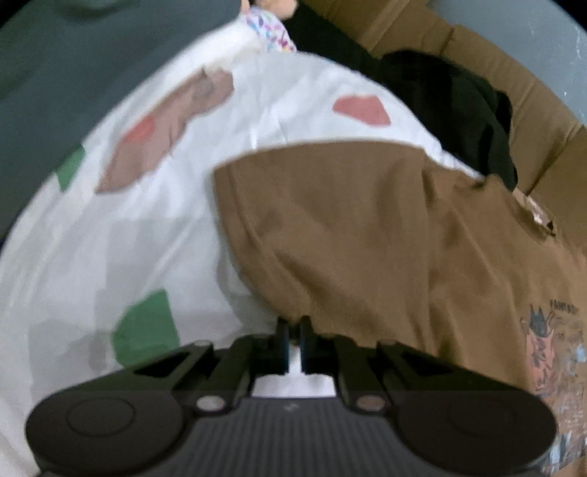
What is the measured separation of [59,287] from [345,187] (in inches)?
9.97

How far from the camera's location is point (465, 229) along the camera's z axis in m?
0.244

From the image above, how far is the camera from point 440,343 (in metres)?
0.187

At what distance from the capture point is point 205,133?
0.718ft

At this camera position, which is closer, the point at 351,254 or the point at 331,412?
the point at 331,412

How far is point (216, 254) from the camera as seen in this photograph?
0.641 ft

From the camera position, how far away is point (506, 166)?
32.4 centimetres

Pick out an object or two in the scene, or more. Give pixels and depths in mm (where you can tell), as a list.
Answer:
- white sheet (172, 235): 198 mm
- grey-green mass (73, 73)
- brown T-shirt (385, 239): 212 mm

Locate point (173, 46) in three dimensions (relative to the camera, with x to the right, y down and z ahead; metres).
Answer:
(-0.119, -0.213, 0.195)

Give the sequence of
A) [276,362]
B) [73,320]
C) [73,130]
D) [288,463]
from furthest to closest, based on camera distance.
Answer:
[73,130] → [73,320] → [276,362] → [288,463]

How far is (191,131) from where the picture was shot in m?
0.218

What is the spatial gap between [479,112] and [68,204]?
51.9 cm

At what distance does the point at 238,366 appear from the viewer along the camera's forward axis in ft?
0.253

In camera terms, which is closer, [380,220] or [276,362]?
[276,362]

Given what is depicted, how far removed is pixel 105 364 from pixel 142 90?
9.78 inches

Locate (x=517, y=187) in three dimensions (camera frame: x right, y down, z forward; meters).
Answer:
(0.453, -0.140, 0.399)

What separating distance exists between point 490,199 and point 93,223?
0.444 meters

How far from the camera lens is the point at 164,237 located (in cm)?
19.6
